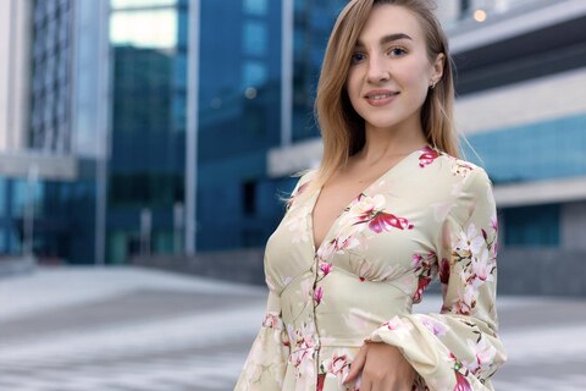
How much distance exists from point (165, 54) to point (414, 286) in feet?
195

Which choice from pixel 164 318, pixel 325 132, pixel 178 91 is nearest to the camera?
pixel 325 132

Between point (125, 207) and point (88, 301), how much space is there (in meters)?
33.9

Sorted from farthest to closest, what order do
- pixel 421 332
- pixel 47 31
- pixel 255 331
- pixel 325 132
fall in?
1. pixel 47 31
2. pixel 255 331
3. pixel 325 132
4. pixel 421 332

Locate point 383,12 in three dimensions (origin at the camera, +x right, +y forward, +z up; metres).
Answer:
(0.23, 2.55, 0.46)

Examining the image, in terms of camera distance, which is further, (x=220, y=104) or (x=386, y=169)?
(x=220, y=104)

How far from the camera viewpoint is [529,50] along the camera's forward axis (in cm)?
4660

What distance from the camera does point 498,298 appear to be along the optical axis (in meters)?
28.3

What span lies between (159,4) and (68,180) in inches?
507

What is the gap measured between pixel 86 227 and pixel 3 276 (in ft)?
71.1

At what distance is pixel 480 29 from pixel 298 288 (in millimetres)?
47101

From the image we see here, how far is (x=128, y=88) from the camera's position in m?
61.2

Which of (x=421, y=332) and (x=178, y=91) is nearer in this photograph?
(x=421, y=332)

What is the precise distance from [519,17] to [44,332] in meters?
33.2

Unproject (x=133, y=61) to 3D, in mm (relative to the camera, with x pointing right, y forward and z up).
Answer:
(-9661, 61170, 8108)

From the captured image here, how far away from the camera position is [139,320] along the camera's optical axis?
2046 cm

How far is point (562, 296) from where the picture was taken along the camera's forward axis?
30164 millimetres

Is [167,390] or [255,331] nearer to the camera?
[167,390]

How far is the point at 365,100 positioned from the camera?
101 inches

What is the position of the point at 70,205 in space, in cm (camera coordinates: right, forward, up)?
(-1421, 6439, -66)

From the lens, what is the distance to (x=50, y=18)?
243ft

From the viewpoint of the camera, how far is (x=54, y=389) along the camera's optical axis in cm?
1035

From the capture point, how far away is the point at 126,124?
61892 millimetres
